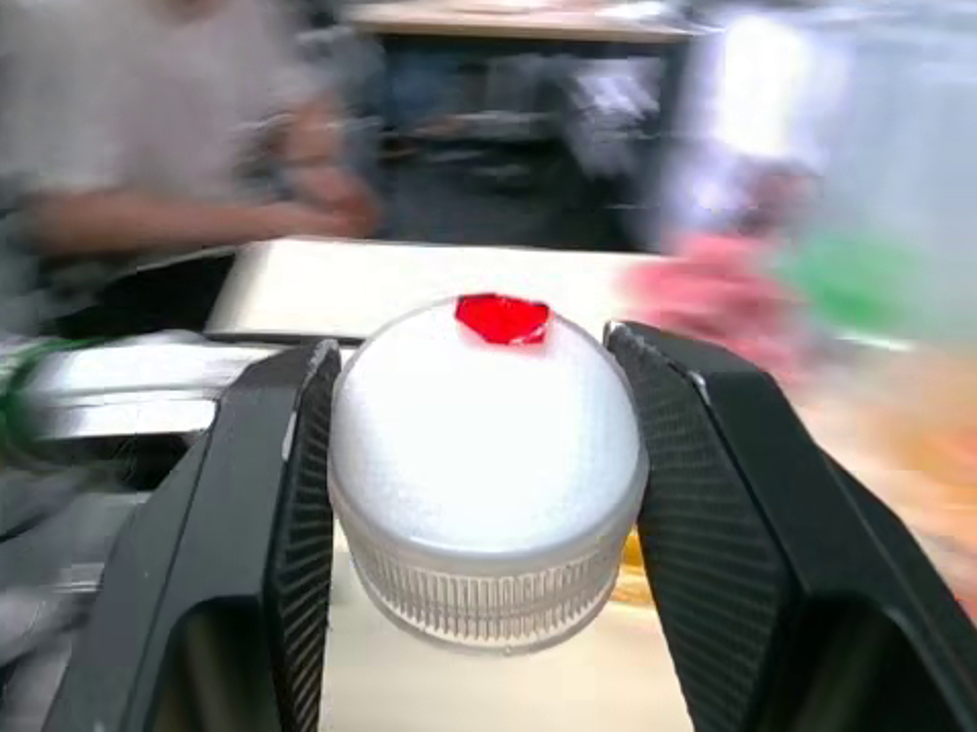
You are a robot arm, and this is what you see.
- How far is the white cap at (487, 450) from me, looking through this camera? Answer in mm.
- approx. 83 millimeters
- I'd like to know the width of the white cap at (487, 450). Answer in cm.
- approx. 3.3 centimeters
